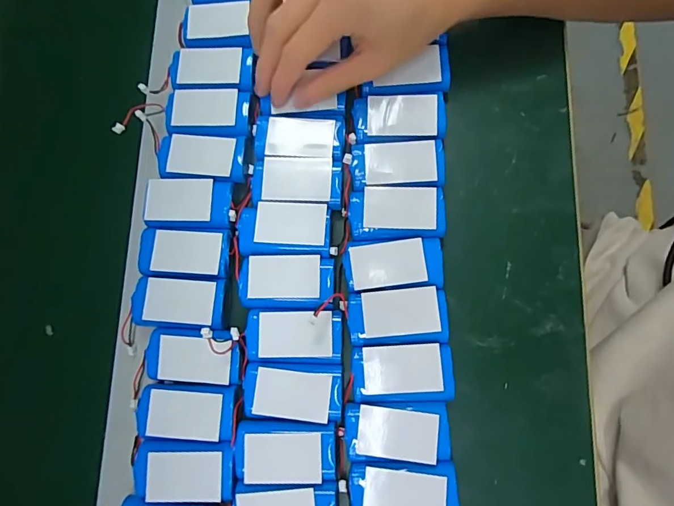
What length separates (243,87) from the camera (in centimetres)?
33.9

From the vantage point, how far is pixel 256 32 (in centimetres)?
31.5

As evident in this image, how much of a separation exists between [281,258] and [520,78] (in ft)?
0.757

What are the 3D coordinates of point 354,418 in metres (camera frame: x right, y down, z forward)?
(0.012, 0.109, 0.287)

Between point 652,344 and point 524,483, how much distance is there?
0.455 ft

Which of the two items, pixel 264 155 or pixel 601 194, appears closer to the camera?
pixel 264 155

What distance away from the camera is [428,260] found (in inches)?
11.87

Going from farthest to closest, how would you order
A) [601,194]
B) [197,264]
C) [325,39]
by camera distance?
[601,194] > [197,264] > [325,39]

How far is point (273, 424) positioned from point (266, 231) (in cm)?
13.2

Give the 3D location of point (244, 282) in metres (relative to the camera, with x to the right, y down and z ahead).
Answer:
(-0.065, 0.021, 0.309)

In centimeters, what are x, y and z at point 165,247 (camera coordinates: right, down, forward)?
(-12.4, -0.4, 31.7)

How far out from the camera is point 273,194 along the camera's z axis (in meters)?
0.318

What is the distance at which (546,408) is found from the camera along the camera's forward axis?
294mm

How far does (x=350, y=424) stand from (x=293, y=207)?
6.03 inches

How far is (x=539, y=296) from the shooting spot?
30.8 centimetres

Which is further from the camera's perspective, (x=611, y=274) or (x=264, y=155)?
(x=611, y=274)

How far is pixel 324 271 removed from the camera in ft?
1.013

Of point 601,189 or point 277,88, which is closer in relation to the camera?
point 277,88

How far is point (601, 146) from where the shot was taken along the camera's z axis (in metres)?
1.026

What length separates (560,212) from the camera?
0.319 m

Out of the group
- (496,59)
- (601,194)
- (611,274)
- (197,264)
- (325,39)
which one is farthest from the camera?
(601,194)

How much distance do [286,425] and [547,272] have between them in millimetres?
209

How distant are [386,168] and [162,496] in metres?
0.267
